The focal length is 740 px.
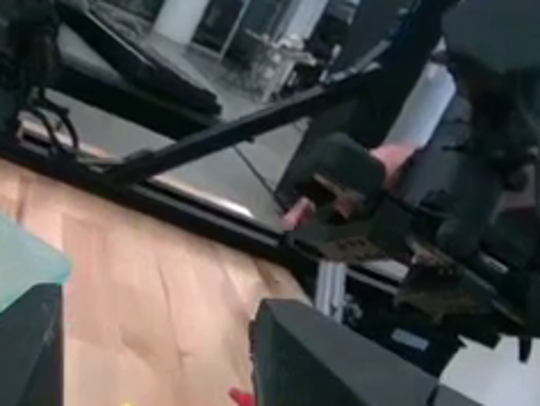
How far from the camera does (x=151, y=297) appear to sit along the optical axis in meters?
0.55

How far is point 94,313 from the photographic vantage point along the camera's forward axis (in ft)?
1.60

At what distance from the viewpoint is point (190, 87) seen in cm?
83.2

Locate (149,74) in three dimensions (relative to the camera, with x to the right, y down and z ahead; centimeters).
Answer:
(-13.4, -14.2, 80.6)

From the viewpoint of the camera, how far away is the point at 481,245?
16.72 inches

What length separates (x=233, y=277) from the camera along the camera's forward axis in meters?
0.67

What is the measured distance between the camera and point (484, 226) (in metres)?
0.42

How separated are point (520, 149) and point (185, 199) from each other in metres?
0.38

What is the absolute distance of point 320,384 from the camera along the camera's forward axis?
8.6 centimetres

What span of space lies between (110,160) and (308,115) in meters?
0.20

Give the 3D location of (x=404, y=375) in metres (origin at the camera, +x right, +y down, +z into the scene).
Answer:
(0.014, 0.018, 0.084)

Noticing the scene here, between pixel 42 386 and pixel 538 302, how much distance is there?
0.39 meters

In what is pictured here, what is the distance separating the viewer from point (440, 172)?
423 millimetres

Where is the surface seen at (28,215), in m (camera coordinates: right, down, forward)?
(-0.194, 0.010, 0.571)

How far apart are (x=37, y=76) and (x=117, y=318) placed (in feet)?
0.92

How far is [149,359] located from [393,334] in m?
0.40

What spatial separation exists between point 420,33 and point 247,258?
0.920ft

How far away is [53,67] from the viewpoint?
2.166ft
